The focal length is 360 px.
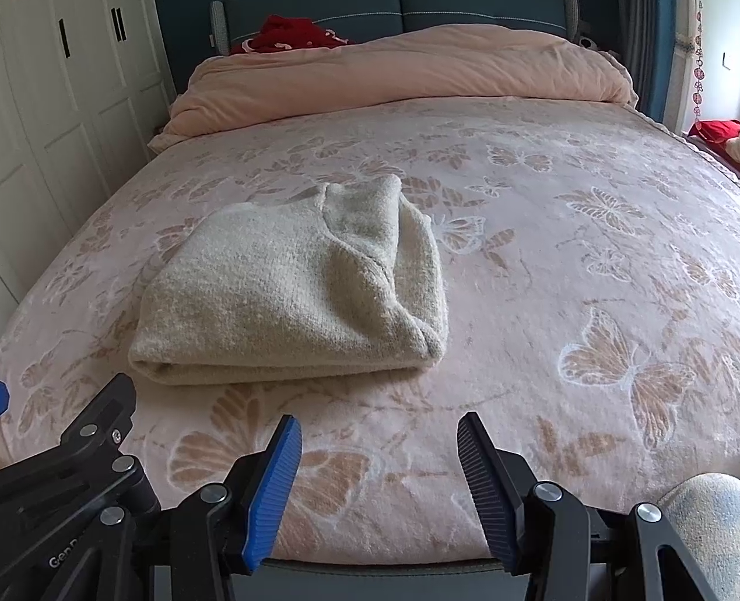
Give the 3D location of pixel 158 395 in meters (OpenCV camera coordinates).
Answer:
(-0.187, 0.079, 0.270)

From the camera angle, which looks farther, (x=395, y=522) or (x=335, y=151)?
(x=335, y=151)

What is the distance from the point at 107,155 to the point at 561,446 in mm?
1959

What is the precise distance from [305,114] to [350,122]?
8.58 inches

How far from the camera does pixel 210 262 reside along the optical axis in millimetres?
278

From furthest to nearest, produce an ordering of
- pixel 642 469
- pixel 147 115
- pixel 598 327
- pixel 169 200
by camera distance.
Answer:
pixel 147 115 → pixel 169 200 → pixel 598 327 → pixel 642 469

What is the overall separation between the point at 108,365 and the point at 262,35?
4.686ft

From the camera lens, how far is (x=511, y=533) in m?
0.06

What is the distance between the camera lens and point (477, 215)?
434 millimetres

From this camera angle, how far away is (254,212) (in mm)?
356

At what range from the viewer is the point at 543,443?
0.706ft

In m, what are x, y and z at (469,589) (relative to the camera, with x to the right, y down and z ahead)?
(0.060, 0.172, 0.161)

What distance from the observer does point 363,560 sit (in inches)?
7.17

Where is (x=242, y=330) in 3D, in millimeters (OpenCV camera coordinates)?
(-90, 20, 244)

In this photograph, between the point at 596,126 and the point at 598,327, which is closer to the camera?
the point at 598,327

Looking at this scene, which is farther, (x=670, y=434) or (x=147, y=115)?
(x=147, y=115)

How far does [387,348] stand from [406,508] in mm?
104

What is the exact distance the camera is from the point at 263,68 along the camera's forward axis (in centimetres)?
97.4

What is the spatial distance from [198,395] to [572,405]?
0.971ft

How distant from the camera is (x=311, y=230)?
313mm

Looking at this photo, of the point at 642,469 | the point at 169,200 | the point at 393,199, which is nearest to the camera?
the point at 642,469

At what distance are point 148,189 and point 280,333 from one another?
697 mm

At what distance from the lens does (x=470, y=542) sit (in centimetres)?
18.0
